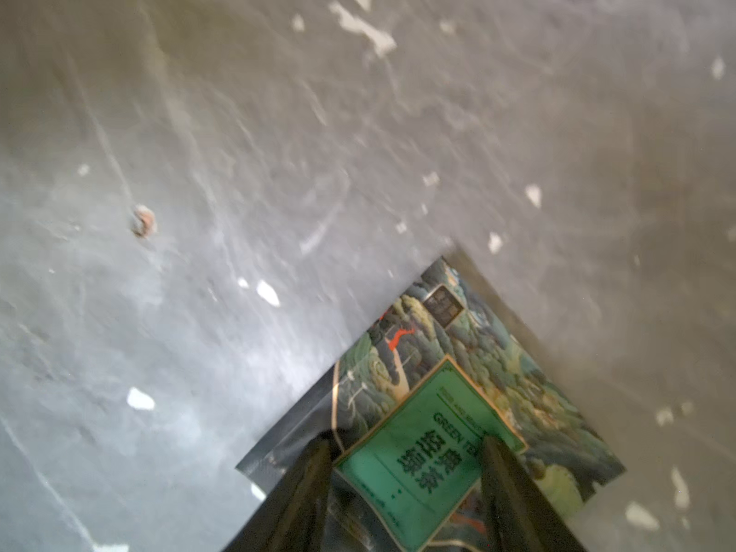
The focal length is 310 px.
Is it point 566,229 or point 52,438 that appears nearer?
point 566,229

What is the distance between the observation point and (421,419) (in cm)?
9.2

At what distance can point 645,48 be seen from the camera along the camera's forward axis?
0.083 meters

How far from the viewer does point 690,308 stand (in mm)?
82

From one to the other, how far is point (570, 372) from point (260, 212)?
4.37 inches

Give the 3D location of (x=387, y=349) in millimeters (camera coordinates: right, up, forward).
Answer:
(7, -21, 96)

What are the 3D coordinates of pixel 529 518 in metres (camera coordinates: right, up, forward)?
(0.033, -0.047, 0.061)

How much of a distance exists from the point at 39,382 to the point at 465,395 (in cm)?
15.6

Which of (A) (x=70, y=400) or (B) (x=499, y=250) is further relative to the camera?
(A) (x=70, y=400)

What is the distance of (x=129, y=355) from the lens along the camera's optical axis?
0.121 m

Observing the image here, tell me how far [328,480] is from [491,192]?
0.321 ft

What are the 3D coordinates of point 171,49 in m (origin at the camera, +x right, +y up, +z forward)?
(-0.066, 0.072, 0.115)

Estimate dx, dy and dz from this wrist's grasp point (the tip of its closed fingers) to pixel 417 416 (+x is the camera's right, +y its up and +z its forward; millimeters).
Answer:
(4, 12, -2)

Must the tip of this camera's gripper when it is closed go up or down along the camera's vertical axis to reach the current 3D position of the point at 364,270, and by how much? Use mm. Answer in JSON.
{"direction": "up", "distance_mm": 53}

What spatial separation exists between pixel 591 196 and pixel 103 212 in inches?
6.50

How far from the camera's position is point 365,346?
9.9 centimetres

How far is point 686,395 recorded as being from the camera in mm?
82

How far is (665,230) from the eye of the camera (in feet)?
0.272

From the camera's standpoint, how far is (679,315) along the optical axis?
0.082m

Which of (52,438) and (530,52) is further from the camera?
(52,438)

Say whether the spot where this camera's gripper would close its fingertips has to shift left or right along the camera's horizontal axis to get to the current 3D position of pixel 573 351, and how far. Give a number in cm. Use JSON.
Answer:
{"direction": "right", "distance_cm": 5.2}

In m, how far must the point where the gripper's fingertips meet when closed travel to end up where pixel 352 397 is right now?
0.022

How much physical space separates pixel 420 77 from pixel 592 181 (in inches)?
2.39

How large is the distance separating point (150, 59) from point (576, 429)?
18.0cm

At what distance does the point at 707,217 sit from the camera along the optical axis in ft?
0.263
